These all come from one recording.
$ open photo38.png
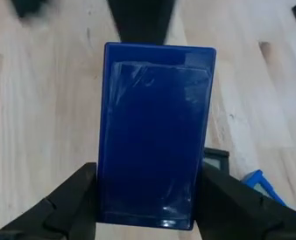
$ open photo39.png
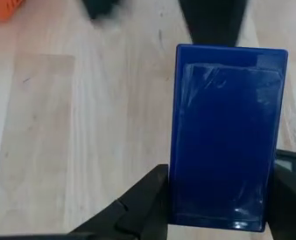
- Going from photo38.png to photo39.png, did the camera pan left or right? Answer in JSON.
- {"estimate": "left"}
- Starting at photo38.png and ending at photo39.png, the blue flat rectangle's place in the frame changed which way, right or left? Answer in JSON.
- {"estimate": "right"}
